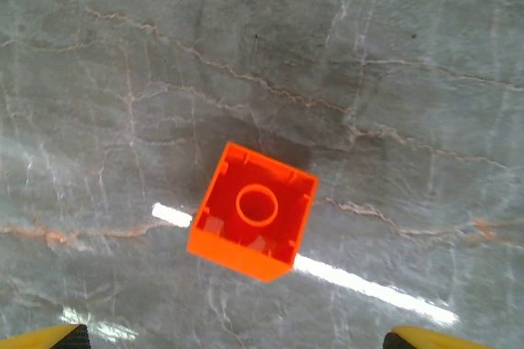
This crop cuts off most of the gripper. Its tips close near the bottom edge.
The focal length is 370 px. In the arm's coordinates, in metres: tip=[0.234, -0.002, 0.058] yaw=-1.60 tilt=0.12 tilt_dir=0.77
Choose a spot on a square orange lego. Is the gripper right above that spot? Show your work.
Square orange lego: at (250, 219)
Where the gripper would land: (243, 277)
Error right in the image ≈ 0.002 m
Error up in the image ≈ 0.021 m
Image right, in the arm's axes = (cos(yaw), sin(yaw)) = (cos(-1.60), sin(-1.60)) = (-0.029, -1.000)
Image up, in the arm's axes = (-sin(yaw), cos(yaw)) = (1.000, -0.029)
Move = error right × image right + error up × image up = 0.002 × (-0.029, -1.000) + 0.021 × (1.000, -0.029) = (0.021, -0.003) m
Goal = tip + move = (0.234, -0.002) + (0.021, -0.003) = (0.255, -0.005) m
Length of the move = √(0.021² + (-0.003)²) = 0.021 m
Lined up (within 0.02 m)? 0.021 ≥ 0.02, so no
